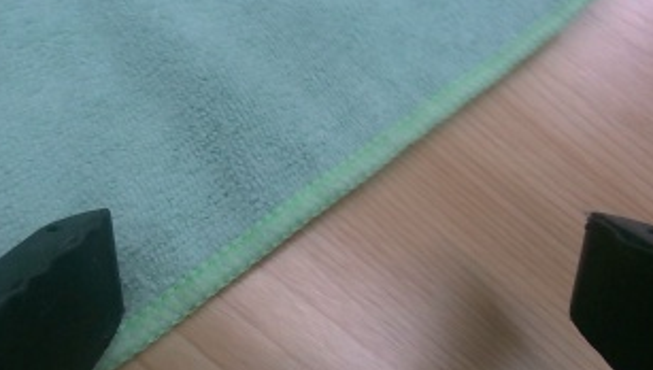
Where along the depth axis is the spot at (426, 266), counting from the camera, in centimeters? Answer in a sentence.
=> In camera coordinates, the spot at (426, 266) has a depth of 11.1 cm.
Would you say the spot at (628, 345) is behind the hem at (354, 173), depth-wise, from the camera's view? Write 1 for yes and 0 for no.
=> 0
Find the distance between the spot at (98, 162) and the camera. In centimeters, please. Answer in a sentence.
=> The spot at (98, 162) sits 9.5 cm from the camera.
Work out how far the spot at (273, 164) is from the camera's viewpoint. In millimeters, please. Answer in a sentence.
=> From where the picture was taken, the spot at (273, 164) is about 114 mm away.
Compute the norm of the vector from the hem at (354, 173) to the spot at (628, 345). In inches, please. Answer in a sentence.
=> The straight-line distance between the hem at (354, 173) and the spot at (628, 345) is 2.6 in.
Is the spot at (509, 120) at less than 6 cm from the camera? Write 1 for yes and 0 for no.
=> 0
